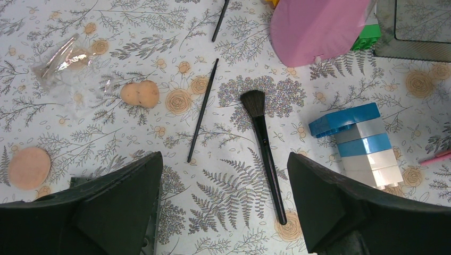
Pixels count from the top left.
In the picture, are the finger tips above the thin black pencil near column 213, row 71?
No.
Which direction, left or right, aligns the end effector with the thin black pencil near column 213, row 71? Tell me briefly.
left
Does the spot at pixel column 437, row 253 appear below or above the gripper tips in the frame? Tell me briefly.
In the frame, the spot at pixel column 437, row 253 is below the gripper tips.
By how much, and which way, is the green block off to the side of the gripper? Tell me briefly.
Maybe 209 mm to the right.
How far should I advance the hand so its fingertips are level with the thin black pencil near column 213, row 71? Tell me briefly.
It's 213 mm.
